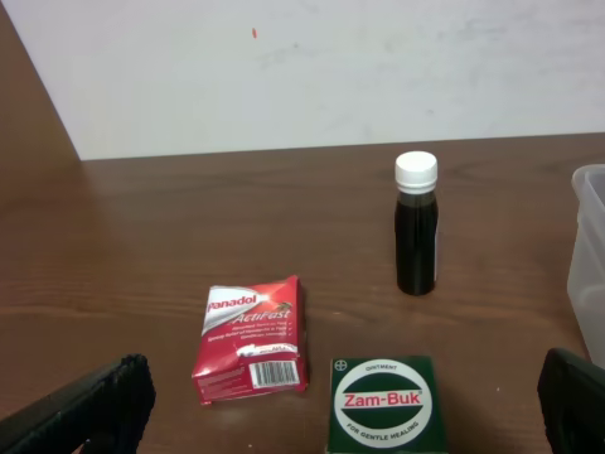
**Question:** Point to the Zam-Buk box, then give the depth in inches.
**Answer:** (383, 404), 9.1 in

**Question:** is the surface at (522, 279) nearer to camera compared to the surface at (506, 405)
(yes/no)
**Answer:** No.

**Question:** Find a red box. Give the pixel, then the depth in inches.
**Answer:** (251, 339), 10.8 in

**Question:** For the log: distance between the surface at (183, 325) and the surface at (397, 139)?
**Answer:** 15.8 in.

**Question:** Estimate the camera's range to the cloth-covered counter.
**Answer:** Not in the image.

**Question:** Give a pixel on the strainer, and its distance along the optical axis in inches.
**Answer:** No strainer in view.

**Question:** How distant is the surface at (131, 141) from the bottle at (417, 223)?
**Answer:** 21.8 in.

